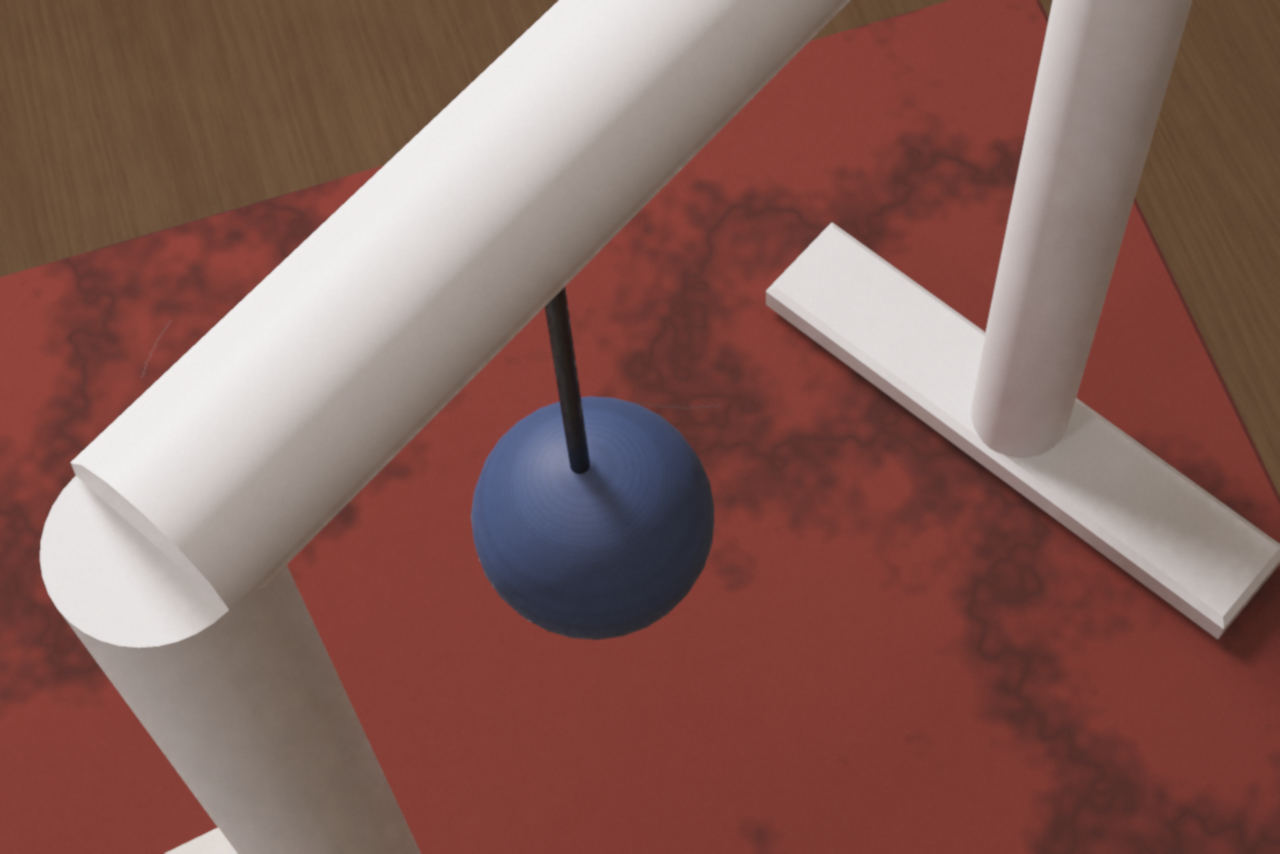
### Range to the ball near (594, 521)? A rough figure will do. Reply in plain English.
Approximately 39 centimetres.

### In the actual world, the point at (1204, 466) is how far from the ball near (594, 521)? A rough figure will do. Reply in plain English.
Roughly 32 centimetres.

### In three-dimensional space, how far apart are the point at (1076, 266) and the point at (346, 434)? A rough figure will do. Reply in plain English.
Straight line: 30 centimetres.

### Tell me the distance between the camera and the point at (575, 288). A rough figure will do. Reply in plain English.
Somewhere near 70 centimetres.

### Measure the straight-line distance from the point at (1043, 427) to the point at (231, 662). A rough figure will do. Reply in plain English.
They're about 38 centimetres apart.

